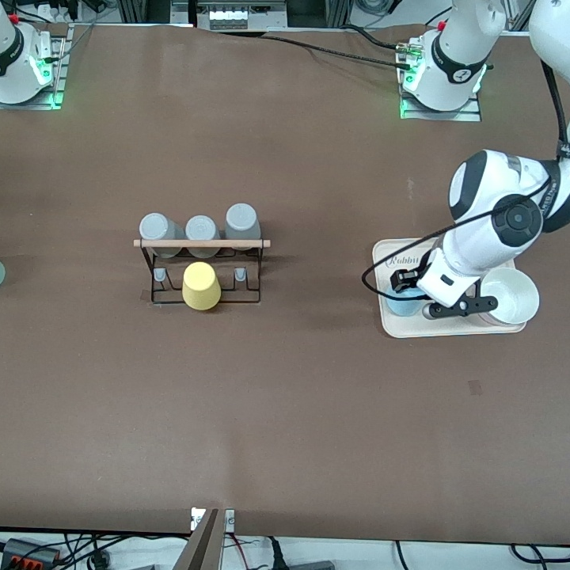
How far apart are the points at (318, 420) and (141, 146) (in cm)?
74.3
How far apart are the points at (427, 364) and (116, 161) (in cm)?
82.7
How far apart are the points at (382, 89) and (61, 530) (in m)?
1.219
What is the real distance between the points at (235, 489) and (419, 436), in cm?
37.4
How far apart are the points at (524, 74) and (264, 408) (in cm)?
106.5
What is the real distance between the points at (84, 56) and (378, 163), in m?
0.786
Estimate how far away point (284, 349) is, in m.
1.073
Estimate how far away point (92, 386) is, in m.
1.049
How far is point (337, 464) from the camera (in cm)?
99.8
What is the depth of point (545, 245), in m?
1.145
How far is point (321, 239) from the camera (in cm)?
115.4
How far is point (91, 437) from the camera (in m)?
1.015
